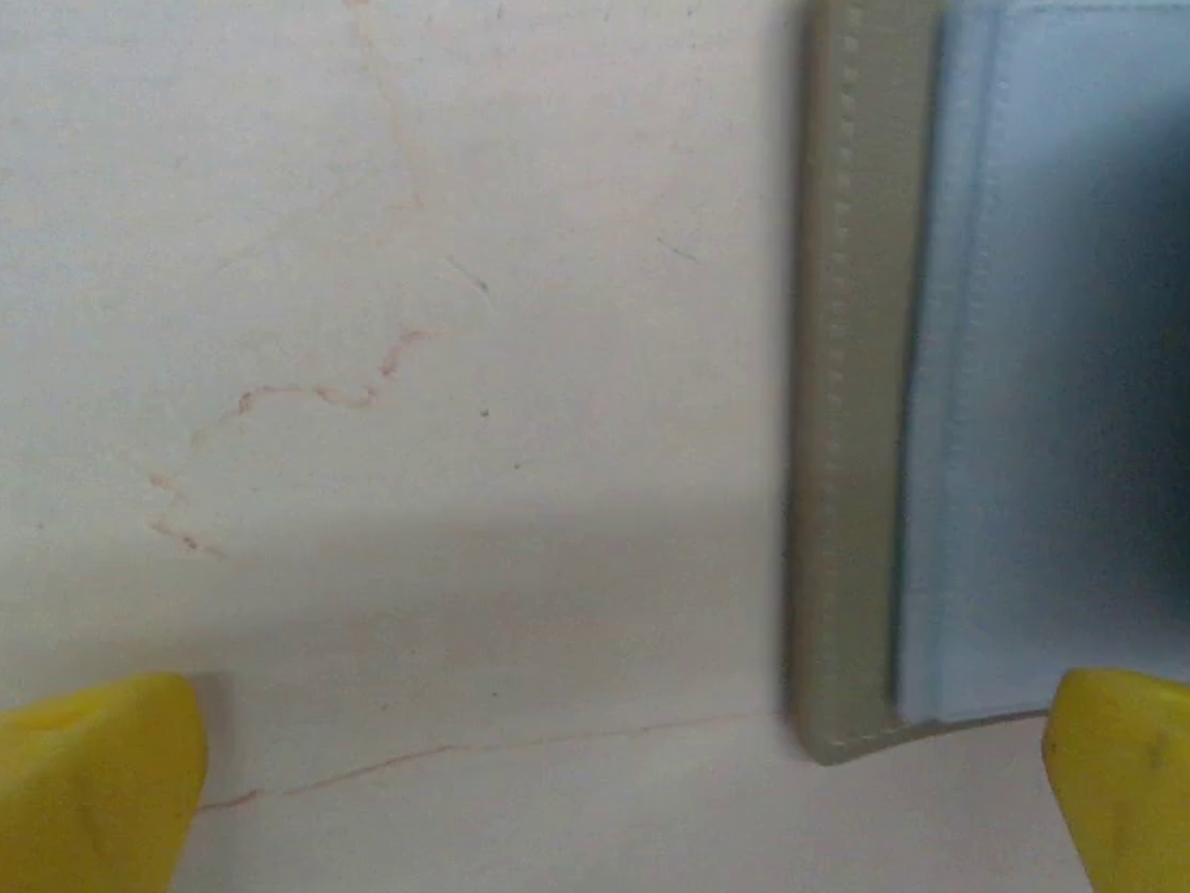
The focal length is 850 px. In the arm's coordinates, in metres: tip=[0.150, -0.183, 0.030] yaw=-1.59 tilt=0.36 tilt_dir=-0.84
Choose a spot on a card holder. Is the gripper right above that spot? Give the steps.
Card holder: pixel (857, 379)
Where the gripper would land: (584, 633)
Offset right in the picture ≈ 0.036 m
Offset up in the picture ≈ 0.033 m
Picture right, in the arm's axes = (cos(yaw), sin(yaw)) = (cos(-1.59), sin(-1.59)) = (-0.019, -1.000)
Picture up, in the arm's axes = (-sin(yaw), cos(yaw)) = (1.000, -0.019)
Move = offset right · picture right + offset up · picture up = 0.036 · (-0.019, -1.000) + 0.033 · (1.000, -0.019) = (0.032, -0.037) m
New position = tip + move = (0.150, -0.183) + (0.032, -0.037) = (0.182, -0.220) m
Length of the move = √(0.032² + (-0.037)²) = 0.049 m
Lined up (within 0.02 m)? 0.049 ≥ 0.02, so no
